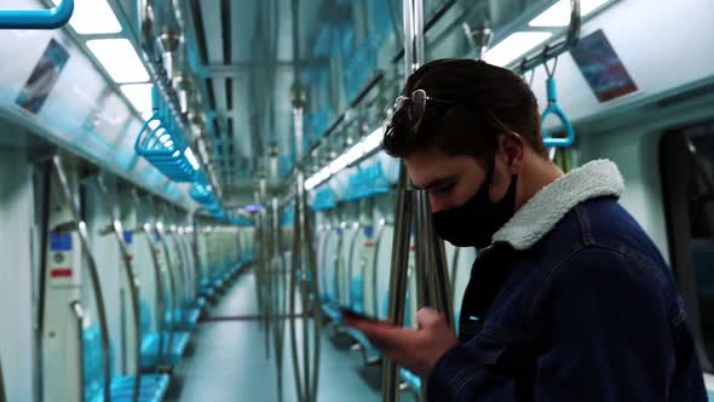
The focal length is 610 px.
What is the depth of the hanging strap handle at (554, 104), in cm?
228.8
